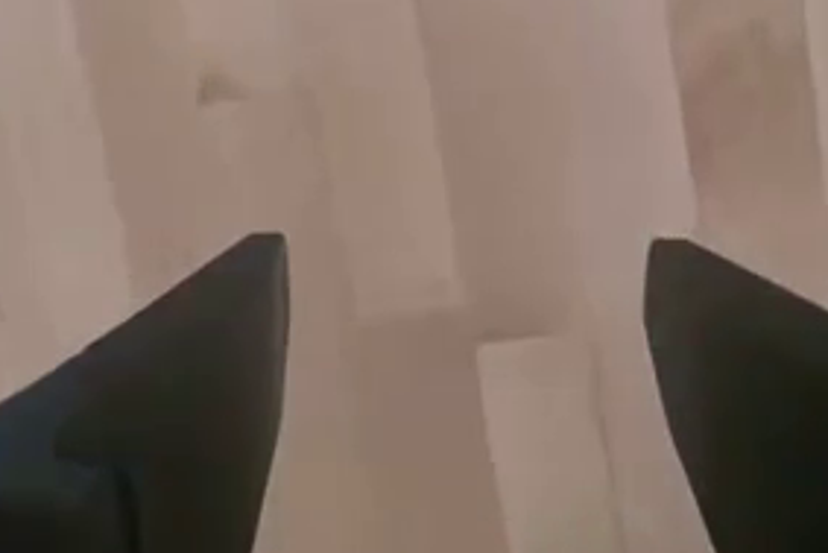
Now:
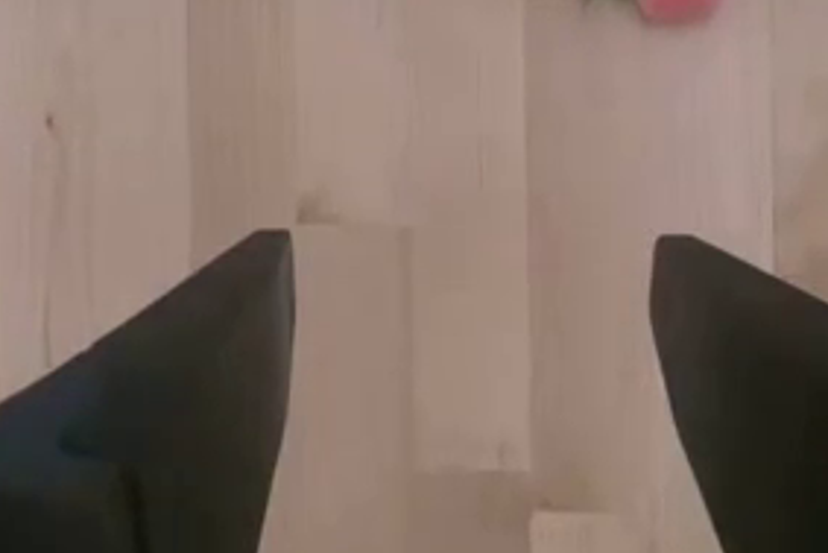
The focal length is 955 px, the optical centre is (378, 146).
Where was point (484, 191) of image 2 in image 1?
[375, 38]
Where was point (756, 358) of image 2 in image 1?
on the gripper
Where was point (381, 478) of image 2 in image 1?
[326, 336]
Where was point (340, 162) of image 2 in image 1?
[229, 34]
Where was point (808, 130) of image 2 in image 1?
out of view
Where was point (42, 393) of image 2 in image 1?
on the gripper
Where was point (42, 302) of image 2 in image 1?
out of view
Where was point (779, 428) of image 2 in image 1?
on the gripper
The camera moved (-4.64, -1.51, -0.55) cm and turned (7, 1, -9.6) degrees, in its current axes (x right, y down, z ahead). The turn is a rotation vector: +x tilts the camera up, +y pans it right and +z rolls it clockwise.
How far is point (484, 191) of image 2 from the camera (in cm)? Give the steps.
Same point in image 1: (375, 38)
Lens distortion: small
With the camera's turn undone = (375, 38) rotated by (-7, -1, 9.6) degrees = (367, 154)
Parallax in x = 367 - 484 = -117 px
Pixels from centre = 367 - 378 = -11 px
Depth = (focal length * move right - pixels from centre * move ahead) / parallax = (955 * (-4.64) - (-11) * (-0.55)) / (-117) = (-4431.2 - 6.05) / (-117) = -4437.25 / (-117) = 37.9 cm
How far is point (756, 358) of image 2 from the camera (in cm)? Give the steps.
Same point in image 1: it moves with the camera, so can't triangulate
Depth: about 8.3 cm
